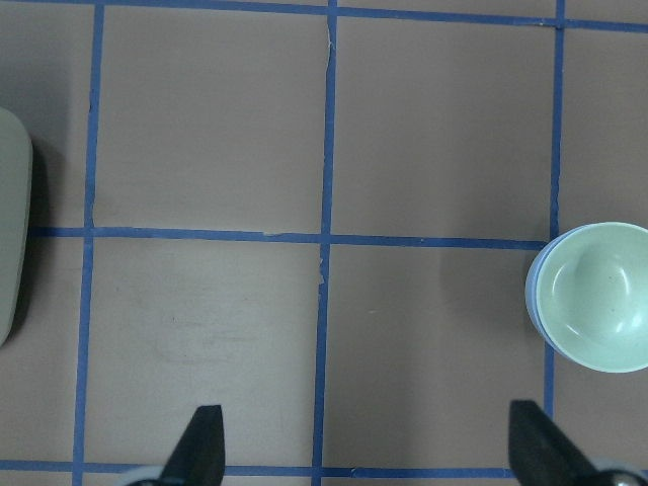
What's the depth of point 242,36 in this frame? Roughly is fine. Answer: Around 49 centimeters
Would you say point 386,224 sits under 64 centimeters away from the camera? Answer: Yes
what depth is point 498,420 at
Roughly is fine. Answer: Around 49 centimeters
